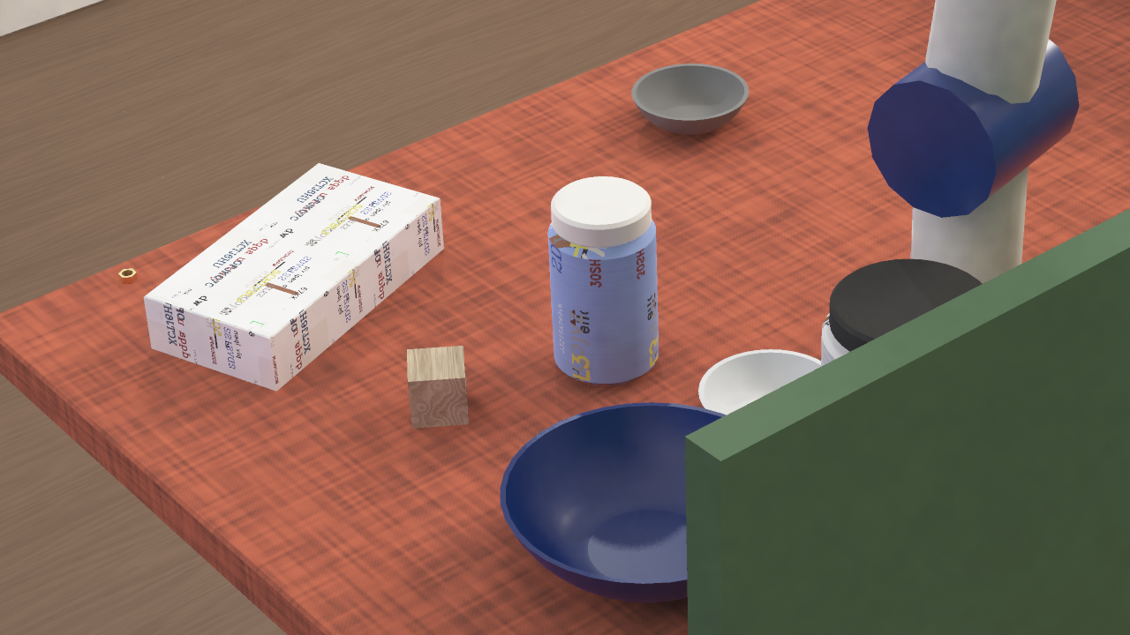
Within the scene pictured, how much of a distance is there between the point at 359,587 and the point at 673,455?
0.184 meters

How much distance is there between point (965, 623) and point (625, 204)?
1.391ft

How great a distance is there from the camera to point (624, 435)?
1.396 m

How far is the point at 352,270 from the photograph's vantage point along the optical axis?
5.014 feet

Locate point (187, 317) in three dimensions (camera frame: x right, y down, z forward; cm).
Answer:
(-21.8, 0.0, 150.1)

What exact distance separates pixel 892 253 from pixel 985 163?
26.2 centimetres

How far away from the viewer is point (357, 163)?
9.789ft

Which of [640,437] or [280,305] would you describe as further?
[280,305]

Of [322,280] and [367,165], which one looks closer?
[322,280]

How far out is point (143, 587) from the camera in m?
2.362

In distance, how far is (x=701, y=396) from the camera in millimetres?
1439

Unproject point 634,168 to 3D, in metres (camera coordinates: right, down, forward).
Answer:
(0.045, -0.096, 1.686)

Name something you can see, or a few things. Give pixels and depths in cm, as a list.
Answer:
- box [294,275]: 152.5 cm
- bowl [689,97]: 175.1 cm

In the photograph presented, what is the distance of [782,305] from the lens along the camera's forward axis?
5.074 feet

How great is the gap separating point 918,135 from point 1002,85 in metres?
0.051

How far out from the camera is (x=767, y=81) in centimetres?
177.7

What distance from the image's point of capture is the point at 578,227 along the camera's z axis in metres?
1.425

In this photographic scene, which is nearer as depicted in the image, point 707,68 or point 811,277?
point 811,277
